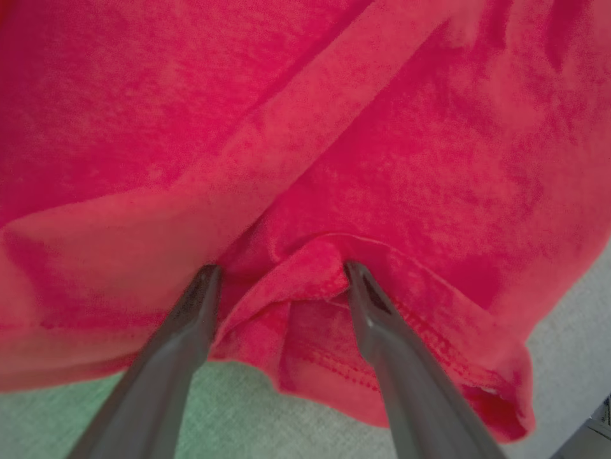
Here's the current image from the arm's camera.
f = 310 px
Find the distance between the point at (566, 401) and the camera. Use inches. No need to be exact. Close to 5 inches.
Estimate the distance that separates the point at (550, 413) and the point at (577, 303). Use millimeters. Just about 49 millimeters.
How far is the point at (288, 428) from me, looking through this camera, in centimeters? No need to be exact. I'd say 11 centimeters.
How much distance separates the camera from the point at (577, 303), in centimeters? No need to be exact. It's 13 centimeters away.
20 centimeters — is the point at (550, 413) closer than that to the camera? yes
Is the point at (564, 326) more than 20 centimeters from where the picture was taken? no
